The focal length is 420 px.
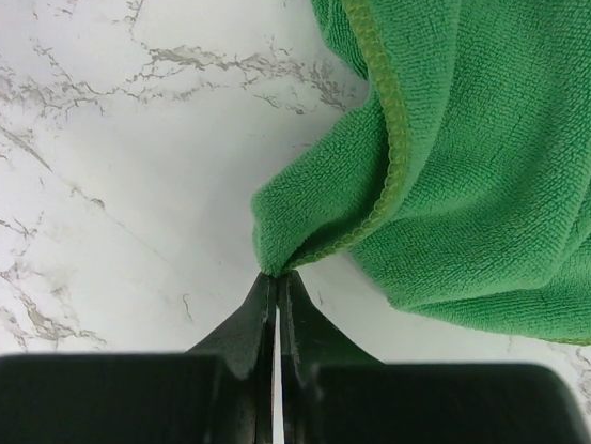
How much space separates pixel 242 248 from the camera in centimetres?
17.9

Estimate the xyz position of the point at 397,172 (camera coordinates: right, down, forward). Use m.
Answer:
(0.032, -0.016, 0.135)

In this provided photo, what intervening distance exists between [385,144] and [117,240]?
5.18 inches

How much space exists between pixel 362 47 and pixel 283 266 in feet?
0.239

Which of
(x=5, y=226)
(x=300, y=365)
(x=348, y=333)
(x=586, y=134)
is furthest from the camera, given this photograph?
(x=5, y=226)

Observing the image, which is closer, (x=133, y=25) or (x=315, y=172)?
(x=315, y=172)

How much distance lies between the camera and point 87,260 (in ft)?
0.656

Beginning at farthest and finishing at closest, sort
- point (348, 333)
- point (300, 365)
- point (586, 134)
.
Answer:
1. point (348, 333)
2. point (586, 134)
3. point (300, 365)

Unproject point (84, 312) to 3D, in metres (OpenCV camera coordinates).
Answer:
(-0.105, 0.045, 0.203)

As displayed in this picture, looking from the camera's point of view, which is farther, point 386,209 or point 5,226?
point 5,226

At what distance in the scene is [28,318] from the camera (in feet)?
0.697

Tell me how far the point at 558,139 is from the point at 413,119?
0.045 meters

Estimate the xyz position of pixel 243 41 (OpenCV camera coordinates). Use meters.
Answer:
(-0.022, -0.074, 0.171)

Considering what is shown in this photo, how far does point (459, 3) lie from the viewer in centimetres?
13.0

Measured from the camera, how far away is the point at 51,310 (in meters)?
0.208

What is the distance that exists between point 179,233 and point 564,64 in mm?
155

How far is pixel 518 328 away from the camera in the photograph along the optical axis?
0.478 ft

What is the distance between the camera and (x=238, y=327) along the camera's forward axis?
0.304 ft

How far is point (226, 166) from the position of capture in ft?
0.584

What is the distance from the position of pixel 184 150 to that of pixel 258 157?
3.4cm

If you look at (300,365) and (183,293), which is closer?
(300,365)

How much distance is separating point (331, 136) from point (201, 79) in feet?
0.243

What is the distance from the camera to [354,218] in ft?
0.471
